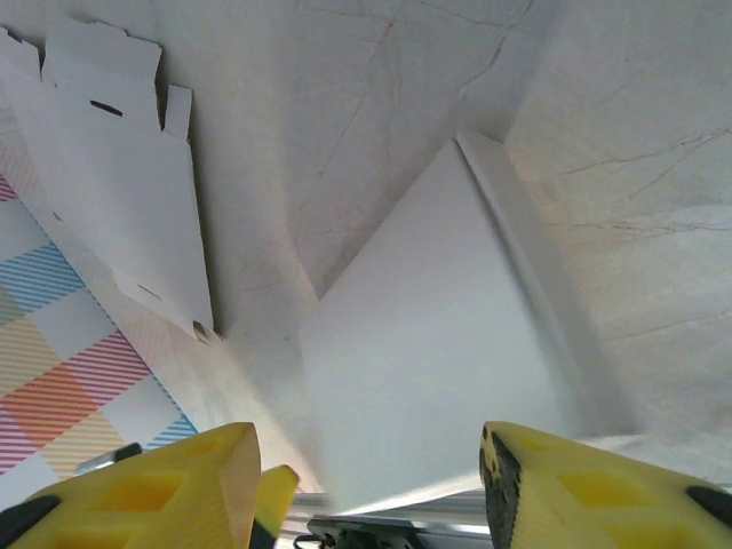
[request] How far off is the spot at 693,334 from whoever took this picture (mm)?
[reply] Depth: 196 mm.
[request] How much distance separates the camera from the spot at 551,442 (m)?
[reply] 0.079 m, roughly.
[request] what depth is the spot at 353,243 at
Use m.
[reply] Depth: 0.294 m.
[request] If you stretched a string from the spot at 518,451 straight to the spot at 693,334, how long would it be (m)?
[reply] Looks like 0.170 m.
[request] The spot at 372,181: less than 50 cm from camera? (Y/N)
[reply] Y
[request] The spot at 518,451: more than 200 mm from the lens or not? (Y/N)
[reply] N
